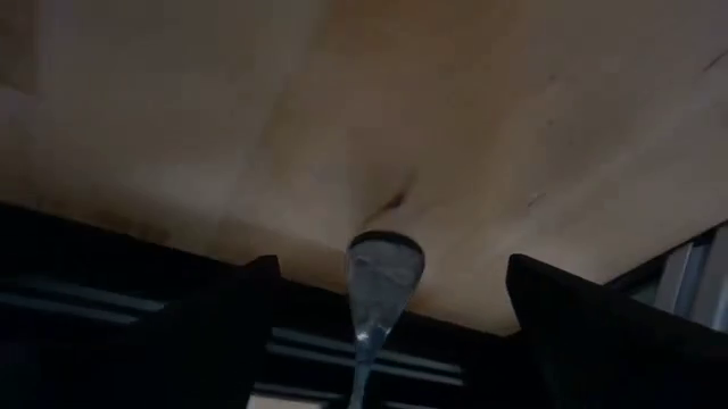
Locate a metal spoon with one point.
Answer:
(380, 278)

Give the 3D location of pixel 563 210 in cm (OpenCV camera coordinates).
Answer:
(6.6, 0.1, 12.3)

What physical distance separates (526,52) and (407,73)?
0.027 m

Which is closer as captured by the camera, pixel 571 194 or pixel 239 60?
pixel 239 60

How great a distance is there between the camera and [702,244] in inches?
5.36

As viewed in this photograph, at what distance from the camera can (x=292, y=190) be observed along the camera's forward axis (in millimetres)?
109

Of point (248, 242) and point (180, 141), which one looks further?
point (248, 242)

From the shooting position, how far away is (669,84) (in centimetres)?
9.0

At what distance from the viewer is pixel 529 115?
0.309 ft

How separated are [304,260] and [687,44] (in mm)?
122

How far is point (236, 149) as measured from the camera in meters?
0.097

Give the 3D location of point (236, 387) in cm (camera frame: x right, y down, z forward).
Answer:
(-2.8, 3.9, 7.8)

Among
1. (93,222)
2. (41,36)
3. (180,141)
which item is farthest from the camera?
(93,222)

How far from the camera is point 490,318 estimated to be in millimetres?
178

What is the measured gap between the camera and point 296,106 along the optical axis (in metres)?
0.089

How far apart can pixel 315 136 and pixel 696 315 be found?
147 mm

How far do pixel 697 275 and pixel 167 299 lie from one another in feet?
0.622

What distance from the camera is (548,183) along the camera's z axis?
0.113 metres
